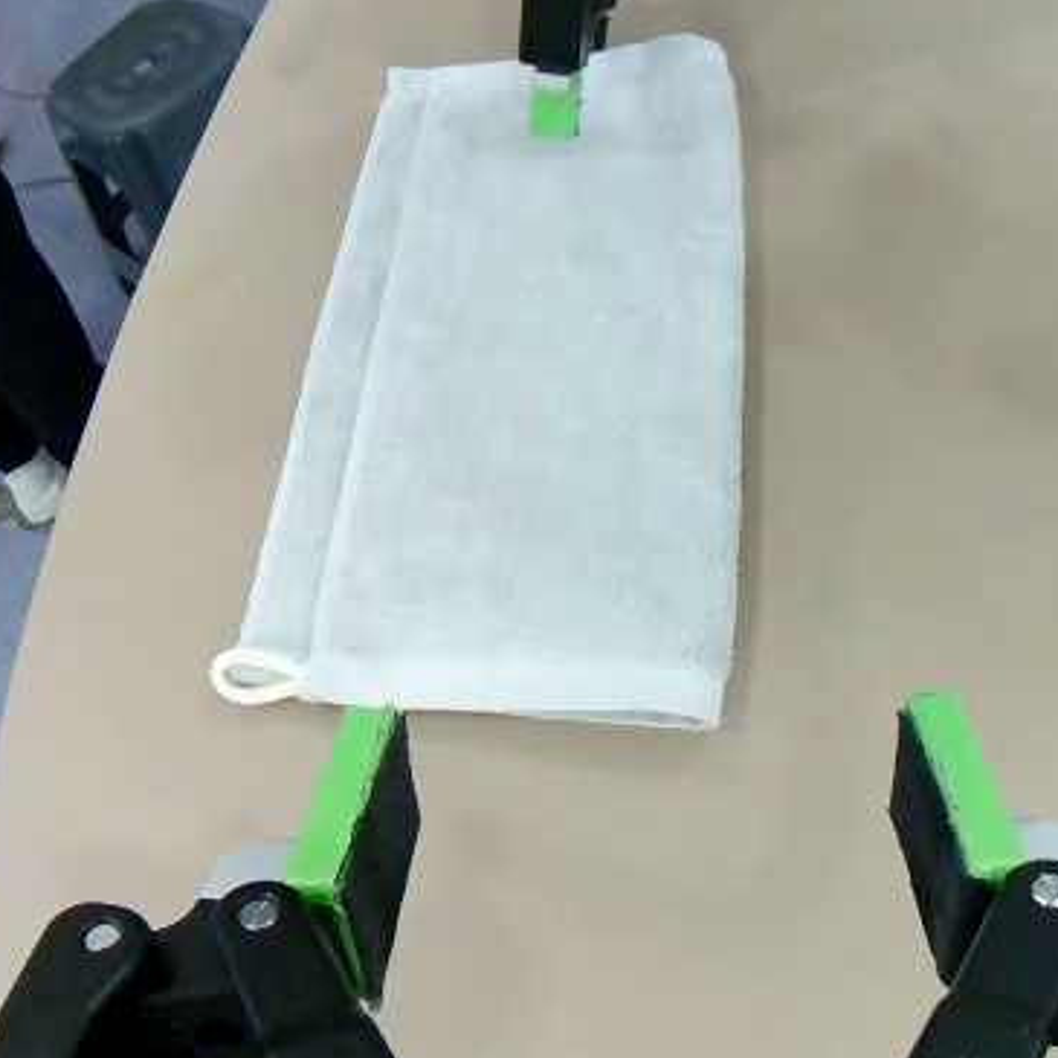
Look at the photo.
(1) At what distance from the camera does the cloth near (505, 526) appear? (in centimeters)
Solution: Seen from the camera, the cloth near (505, 526) lies at a depth of 40.6 centimeters.
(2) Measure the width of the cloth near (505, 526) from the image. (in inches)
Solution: From the image, the width of the cloth near (505, 526) is estimated at 7.3 inches.
